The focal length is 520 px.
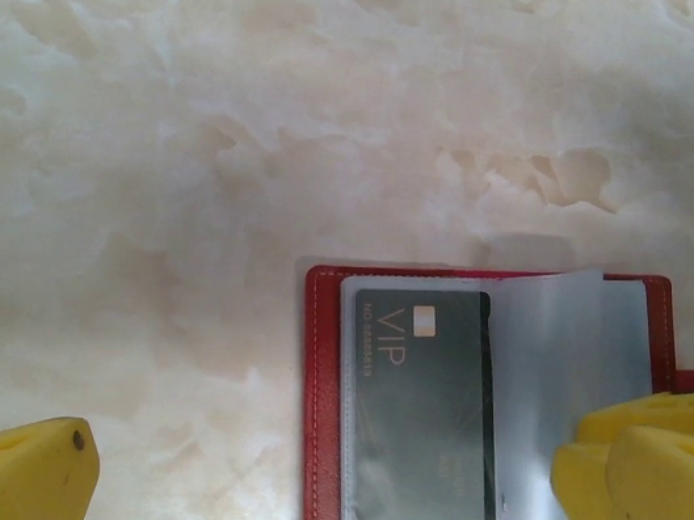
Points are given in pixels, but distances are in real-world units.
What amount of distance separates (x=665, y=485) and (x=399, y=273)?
125 millimetres

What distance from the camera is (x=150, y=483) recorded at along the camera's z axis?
169 mm

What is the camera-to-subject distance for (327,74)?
198mm

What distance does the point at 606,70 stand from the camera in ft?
0.757

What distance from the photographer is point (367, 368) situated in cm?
18.2

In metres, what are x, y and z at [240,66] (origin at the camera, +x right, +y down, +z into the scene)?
(-0.039, -0.072, 0.190)

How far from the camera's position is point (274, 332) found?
0.184 metres

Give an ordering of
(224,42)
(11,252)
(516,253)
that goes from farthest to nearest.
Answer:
(516,253), (224,42), (11,252)

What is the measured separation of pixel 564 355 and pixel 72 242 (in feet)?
0.572

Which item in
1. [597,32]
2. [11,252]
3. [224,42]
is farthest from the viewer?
[597,32]

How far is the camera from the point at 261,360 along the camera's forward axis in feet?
0.596

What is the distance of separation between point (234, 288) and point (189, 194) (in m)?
0.037

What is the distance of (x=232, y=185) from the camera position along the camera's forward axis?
185 millimetres

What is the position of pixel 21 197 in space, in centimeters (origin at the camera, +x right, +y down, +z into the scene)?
(-10.7, -2.1, 16.8)

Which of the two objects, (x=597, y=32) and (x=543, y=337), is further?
(x=597, y=32)

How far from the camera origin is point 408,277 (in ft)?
0.619

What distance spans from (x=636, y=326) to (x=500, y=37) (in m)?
0.134

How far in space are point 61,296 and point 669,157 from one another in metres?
0.258

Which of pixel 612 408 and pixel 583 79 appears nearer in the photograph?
pixel 612 408

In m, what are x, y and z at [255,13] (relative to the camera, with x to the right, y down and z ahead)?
(-0.035, -0.093, 0.193)

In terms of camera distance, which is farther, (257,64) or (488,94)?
(488,94)

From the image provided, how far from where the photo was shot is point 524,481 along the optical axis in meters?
0.183

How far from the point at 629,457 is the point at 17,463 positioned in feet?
0.320
